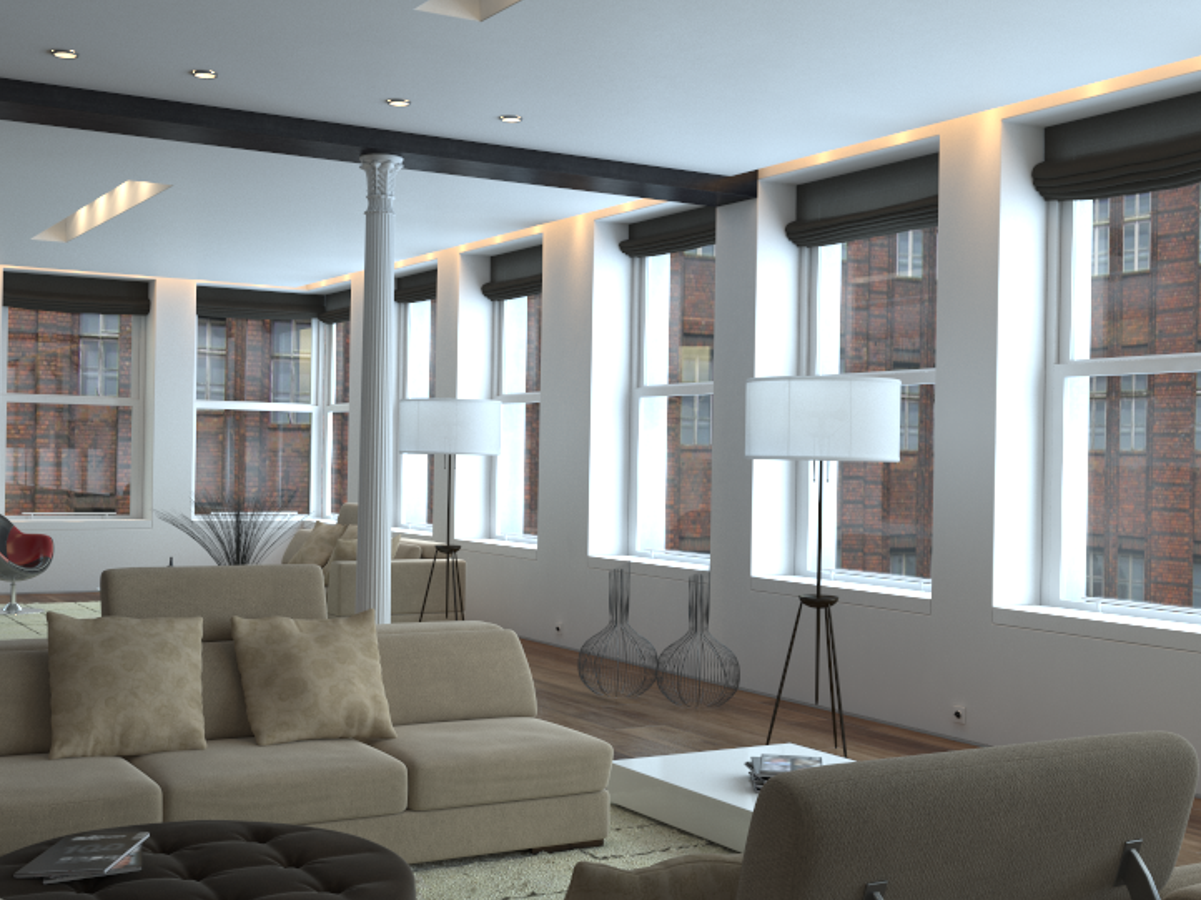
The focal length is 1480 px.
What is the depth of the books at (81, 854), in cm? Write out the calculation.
Edges: (14, 873), (141, 855)
Actual span ≈ 30.4 cm
Span in pixels = √((141 - 14)² + (873 - 855)²) = 128 px
Distance from the camera = focal length · actual span / span in pixels = 1480 · 30.4 / 128 = 351.5 cm
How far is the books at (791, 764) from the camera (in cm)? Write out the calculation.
Edges: (752, 763), (822, 763)
Actual span ≈ 25.1 cm
Span in pixels = 822 - 752 = 70 px
Distance from the camera = focal length · actual span / span in pixels = 1480 · 25.1 / 70 = 530.7 cm
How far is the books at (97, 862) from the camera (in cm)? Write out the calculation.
Edges: (31, 864), (141, 849)
Actual span ≈ 26.6 cm
Span in pixels = √((141 - 31)² + (864 - 849)²) = 111 px
Distance from the camera = focal length · actual span / span in pixels = 1480 · 26.6 / 111 = 354.7 cm
